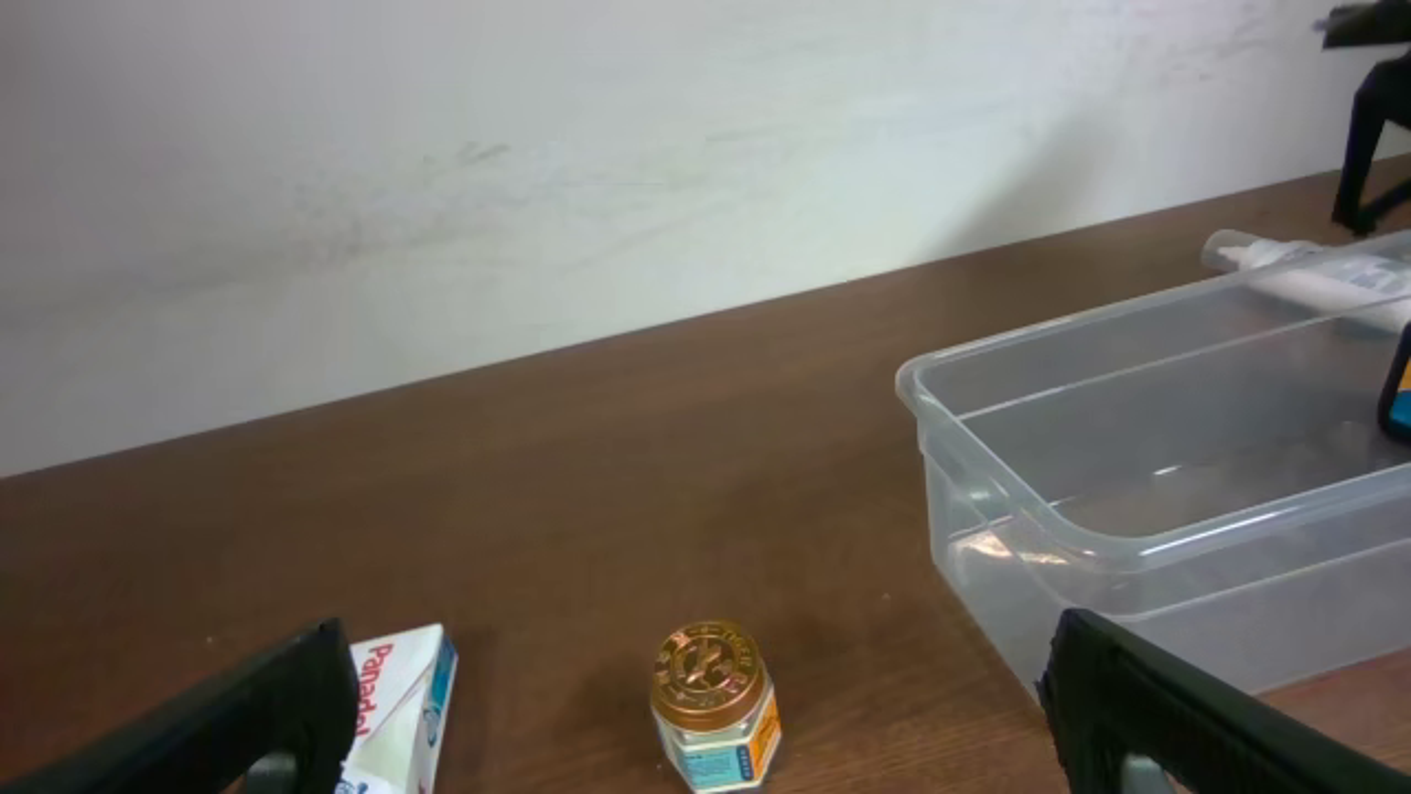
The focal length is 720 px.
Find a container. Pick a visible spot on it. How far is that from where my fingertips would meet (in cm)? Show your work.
Where the fingertips would meet: at (701, 652), depth ≈ 9.5 cm
Container: at (713, 687), depth ≈ 23.6 cm
Ahead = object depth - fingertip depth = 23.6 - 9.5 = 14.1 cm
Right of the fingertips ≈ 0.2 cm
Down from the fingertips ≈ 6.1 cm
Total distance = √(ahead² + right² + down²) = √(14.1² + 0.2² + 6.1²) = 15.4 cm
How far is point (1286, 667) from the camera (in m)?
0.247
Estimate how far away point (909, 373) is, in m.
0.292
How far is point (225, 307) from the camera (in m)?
0.563
